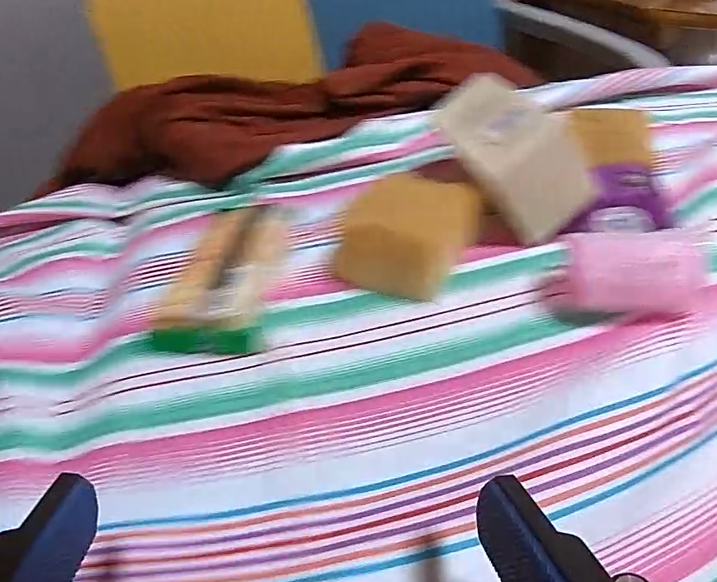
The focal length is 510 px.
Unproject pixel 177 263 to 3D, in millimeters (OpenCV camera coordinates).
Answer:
(-105, -17, 289)

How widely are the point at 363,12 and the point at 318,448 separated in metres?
0.88

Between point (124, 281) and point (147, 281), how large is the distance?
2.2 cm

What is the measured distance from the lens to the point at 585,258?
0.20 meters

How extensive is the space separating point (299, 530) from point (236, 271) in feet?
0.42

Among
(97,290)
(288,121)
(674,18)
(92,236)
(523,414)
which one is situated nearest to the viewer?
(523,414)

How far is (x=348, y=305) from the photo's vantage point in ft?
0.78

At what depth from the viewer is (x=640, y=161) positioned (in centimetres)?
27.0

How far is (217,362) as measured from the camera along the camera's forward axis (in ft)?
0.72

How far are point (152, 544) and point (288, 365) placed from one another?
0.09 meters

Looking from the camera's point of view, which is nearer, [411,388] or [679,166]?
[411,388]

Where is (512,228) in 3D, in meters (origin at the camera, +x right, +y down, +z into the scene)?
(0.085, -0.035, 0.274)

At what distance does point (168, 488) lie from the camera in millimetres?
169

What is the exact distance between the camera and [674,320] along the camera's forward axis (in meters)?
0.20

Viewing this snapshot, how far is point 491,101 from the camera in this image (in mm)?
268

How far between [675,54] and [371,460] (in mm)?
1058

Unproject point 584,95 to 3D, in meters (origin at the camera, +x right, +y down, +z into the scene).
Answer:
(0.199, -0.170, 0.391)

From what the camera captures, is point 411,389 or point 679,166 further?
point 679,166

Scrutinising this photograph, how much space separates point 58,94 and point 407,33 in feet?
2.14

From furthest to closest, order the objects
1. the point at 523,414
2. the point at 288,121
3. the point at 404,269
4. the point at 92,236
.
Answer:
the point at 288,121
the point at 92,236
the point at 404,269
the point at 523,414

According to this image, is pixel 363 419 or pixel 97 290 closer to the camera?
pixel 363 419

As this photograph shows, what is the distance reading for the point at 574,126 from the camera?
0.31 metres

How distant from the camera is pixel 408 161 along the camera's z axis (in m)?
0.35
